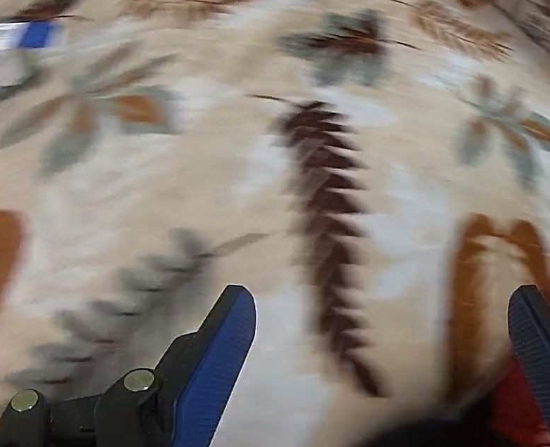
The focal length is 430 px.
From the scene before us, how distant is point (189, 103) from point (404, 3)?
345 mm

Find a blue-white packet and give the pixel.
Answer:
(2, 44)

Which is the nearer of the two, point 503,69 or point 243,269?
point 243,269

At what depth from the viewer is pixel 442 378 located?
236 millimetres

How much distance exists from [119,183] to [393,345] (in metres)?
0.200

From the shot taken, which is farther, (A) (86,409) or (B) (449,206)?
(B) (449,206)

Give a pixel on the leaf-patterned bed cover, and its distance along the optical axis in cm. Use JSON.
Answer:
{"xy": [258, 160], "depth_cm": 30.1}

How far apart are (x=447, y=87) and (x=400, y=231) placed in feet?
0.657

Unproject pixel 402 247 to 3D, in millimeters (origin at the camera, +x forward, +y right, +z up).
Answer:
(269, 81, -16)

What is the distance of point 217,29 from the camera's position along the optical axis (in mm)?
398

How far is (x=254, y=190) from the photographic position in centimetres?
28.5

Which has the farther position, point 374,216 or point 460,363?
point 374,216

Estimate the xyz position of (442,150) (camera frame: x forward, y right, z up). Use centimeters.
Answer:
(32.8, 13.5, 5.9)

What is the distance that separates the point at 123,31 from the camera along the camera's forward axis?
383 millimetres

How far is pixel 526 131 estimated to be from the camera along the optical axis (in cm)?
36.3

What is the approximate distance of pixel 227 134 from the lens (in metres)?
0.314

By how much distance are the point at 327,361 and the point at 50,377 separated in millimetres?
152

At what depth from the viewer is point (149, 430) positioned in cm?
7.1

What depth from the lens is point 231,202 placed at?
277 millimetres
